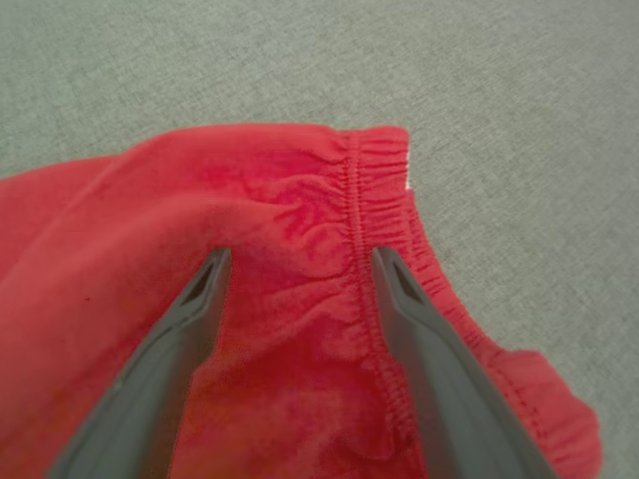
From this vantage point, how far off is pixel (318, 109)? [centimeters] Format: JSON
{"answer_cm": 13.9}

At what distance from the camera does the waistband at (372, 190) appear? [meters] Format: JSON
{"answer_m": 0.122}

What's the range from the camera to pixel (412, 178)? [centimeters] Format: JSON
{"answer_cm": 13.5}

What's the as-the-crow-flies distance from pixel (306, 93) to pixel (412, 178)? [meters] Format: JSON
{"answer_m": 0.055}

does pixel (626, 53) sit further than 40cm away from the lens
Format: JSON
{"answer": false}

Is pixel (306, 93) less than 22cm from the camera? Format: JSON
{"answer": true}

